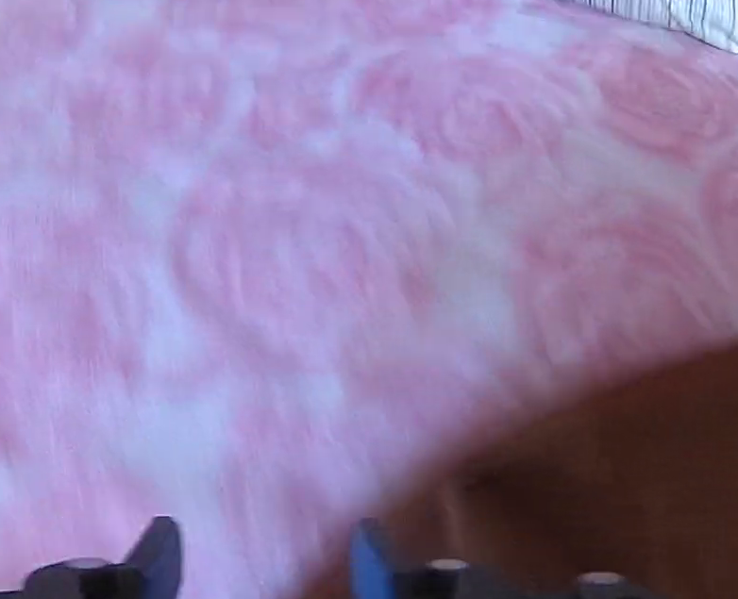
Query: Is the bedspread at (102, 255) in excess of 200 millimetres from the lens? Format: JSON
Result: {"answer": true}
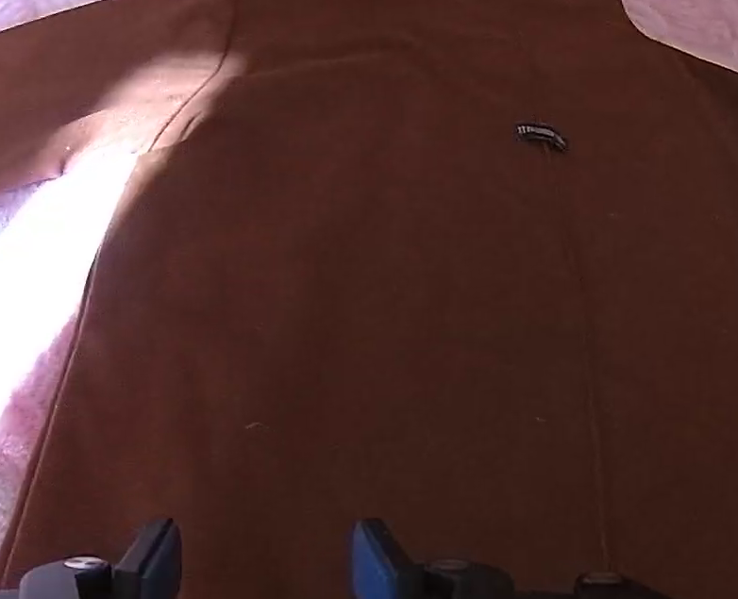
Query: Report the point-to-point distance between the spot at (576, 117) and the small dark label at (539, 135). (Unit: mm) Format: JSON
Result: {"answer_mm": 38}
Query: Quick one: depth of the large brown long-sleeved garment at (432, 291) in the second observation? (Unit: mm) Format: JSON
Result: {"answer_mm": 292}
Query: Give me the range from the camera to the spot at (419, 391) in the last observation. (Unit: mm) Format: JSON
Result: {"answer_mm": 263}
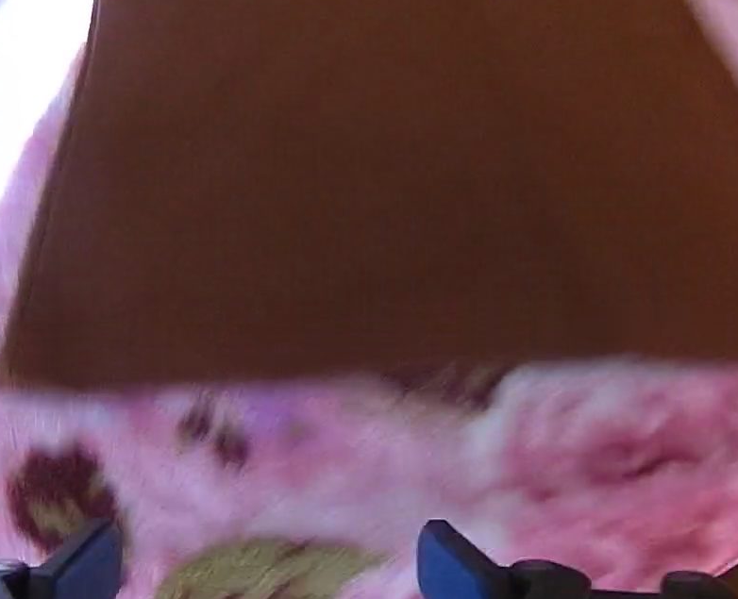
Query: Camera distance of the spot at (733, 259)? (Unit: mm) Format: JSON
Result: {"answer_mm": 323}
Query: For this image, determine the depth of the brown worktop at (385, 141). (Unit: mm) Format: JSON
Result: {"answer_mm": 321}
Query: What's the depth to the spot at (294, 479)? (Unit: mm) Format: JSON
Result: {"answer_mm": 237}
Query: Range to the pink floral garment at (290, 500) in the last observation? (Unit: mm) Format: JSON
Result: {"answer_mm": 233}
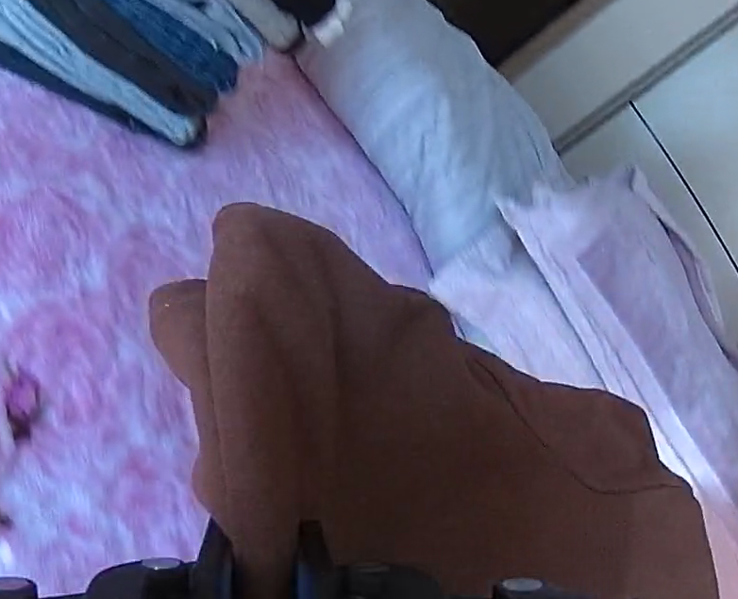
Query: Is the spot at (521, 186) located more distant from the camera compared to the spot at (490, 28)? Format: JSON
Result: {"answer": false}
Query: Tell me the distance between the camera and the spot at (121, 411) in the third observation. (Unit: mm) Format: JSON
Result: {"answer_mm": 237}
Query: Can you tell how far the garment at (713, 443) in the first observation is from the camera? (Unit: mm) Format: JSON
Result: {"answer_mm": 245}
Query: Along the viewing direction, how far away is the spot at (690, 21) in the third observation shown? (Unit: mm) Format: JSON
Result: {"answer_mm": 434}
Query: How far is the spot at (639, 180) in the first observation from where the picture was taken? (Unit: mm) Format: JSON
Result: {"answer_mm": 345}
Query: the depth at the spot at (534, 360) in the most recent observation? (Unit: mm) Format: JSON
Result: {"answer_mm": 850}
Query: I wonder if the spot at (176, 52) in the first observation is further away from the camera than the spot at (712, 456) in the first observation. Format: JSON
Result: {"answer": true}
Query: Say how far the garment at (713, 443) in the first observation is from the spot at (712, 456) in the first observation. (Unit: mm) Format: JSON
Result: {"answer_mm": 5}
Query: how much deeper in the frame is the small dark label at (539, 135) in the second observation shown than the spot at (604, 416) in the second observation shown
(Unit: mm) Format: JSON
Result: {"answer_mm": 96}
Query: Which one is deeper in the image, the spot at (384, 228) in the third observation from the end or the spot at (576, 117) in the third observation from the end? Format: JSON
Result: {"answer": "spot at (576, 117) in the third observation from the end"}
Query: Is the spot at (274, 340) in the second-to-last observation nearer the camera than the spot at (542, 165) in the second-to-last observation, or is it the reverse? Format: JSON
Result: {"answer": "spot at (274, 340) in the second-to-last observation"}
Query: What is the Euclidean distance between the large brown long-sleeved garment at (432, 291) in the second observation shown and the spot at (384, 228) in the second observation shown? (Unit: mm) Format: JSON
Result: {"answer_mm": 38}
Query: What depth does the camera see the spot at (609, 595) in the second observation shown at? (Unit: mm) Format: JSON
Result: {"answer_mm": 89}
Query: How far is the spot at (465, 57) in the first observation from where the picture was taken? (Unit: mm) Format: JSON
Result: {"answer_mm": 395}
